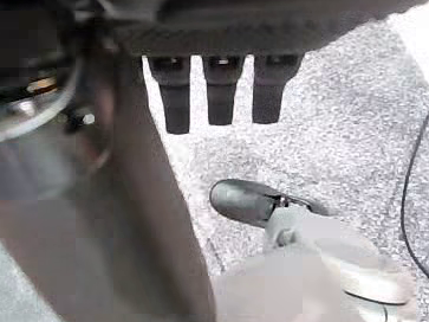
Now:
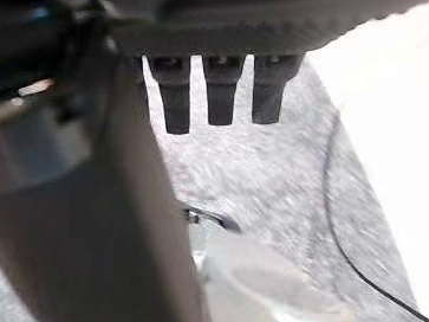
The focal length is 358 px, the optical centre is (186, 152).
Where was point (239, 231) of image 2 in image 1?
[326, 214]
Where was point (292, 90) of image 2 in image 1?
[382, 77]
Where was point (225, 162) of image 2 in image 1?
[313, 152]
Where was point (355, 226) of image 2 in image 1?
out of view
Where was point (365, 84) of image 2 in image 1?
out of view
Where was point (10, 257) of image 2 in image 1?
on the gripper
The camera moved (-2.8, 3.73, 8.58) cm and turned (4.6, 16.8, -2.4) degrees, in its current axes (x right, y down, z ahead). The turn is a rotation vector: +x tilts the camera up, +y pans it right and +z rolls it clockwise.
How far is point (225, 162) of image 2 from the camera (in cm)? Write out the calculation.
Same point in image 1: (313, 152)
Lens distortion: small
With the camera's turn undone = (313, 152) rotated by (-4.6, -16.8, 2.4) degrees = (203, 183)
Shift in x = 203 - 225 = -22 px
Pixels from centre = 203 - 186 = 17 px
Depth = (focal length · move right - pixels from centre · move ahead) / shift = (358 · (-2.8) - 17 · 8.58) / (-22) = (-1002.4 - 145.86) / (-22) = -1148.26 / (-22) = 52.2 cm
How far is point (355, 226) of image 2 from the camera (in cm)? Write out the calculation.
Same point in image 1: out of view, so can't triangulate
Estimated depth ≈ 53.0 cm
